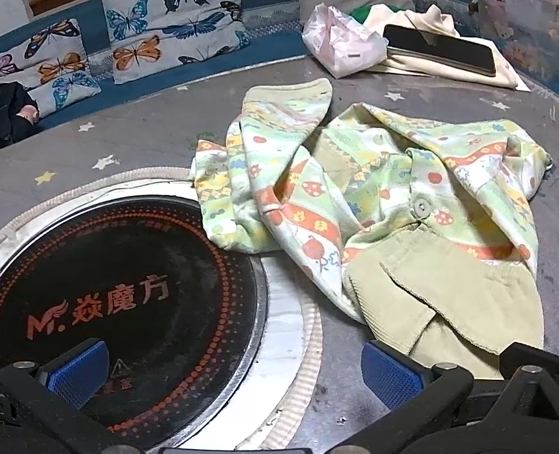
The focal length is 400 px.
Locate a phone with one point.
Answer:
(440,50)

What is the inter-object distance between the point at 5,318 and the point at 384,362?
0.274 meters

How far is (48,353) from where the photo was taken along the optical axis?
0.726 feet

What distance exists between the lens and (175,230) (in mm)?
299

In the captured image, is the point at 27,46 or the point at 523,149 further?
the point at 27,46

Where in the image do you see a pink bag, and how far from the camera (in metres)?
(340, 39), 0.452 metres

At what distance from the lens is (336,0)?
161.8 cm

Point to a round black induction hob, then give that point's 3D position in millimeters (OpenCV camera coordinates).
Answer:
(123,309), at (-105, 56, 247)

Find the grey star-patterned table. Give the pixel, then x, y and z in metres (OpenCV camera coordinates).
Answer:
(128, 140), at (-0.166, -0.098, 0.409)

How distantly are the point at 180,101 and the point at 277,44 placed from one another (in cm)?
129.5

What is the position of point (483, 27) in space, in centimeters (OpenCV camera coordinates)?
(87.1, -83.4, 133.5)

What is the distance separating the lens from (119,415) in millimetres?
191

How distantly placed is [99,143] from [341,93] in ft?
0.943

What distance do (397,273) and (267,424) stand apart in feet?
0.374

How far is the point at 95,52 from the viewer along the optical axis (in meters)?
1.510

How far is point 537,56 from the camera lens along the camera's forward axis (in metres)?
1.160

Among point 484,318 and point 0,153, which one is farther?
point 0,153

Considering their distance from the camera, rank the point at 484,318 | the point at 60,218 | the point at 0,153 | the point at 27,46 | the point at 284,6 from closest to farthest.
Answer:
the point at 484,318 → the point at 60,218 → the point at 0,153 → the point at 27,46 → the point at 284,6

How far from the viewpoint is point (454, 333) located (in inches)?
8.03

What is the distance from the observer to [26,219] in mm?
327

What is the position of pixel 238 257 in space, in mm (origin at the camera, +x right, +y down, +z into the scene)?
(-29, 21, 274)
